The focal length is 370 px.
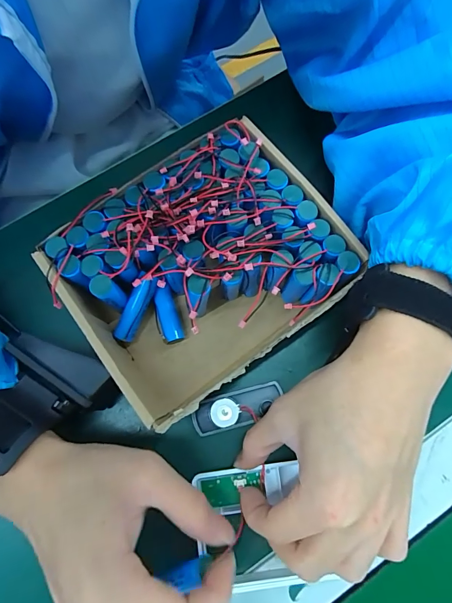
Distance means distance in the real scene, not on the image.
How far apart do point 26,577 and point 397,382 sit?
0.259 m

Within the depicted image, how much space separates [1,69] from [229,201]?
0.177 m

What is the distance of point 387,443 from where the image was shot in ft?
0.565

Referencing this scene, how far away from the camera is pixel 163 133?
420 mm

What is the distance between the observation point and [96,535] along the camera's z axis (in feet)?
0.543

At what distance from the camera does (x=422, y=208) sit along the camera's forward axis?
7.32 inches

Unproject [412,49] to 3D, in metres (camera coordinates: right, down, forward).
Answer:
(0.117, -0.159, 0.231)

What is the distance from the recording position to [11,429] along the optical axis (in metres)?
0.193

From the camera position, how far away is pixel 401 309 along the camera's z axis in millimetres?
185

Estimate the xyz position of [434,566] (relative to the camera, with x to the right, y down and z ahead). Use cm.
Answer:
(15.1, 19.2, 26.6)

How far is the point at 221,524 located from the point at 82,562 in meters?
0.074

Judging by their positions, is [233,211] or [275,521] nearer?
[275,521]

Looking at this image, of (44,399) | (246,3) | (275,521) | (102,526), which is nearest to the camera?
(102,526)

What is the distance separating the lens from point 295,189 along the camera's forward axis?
0.237 metres

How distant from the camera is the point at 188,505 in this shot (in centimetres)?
19.4

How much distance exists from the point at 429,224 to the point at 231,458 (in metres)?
0.183

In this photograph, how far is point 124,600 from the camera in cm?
15.6

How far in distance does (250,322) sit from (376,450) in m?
0.121

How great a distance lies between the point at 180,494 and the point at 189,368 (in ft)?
0.272

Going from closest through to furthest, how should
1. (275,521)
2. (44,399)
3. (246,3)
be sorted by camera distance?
(275,521)
(44,399)
(246,3)

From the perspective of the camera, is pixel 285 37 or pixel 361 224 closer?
pixel 361 224

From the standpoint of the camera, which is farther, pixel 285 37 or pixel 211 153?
pixel 285 37

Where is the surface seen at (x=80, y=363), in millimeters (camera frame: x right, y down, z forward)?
(-92, 39, 232)
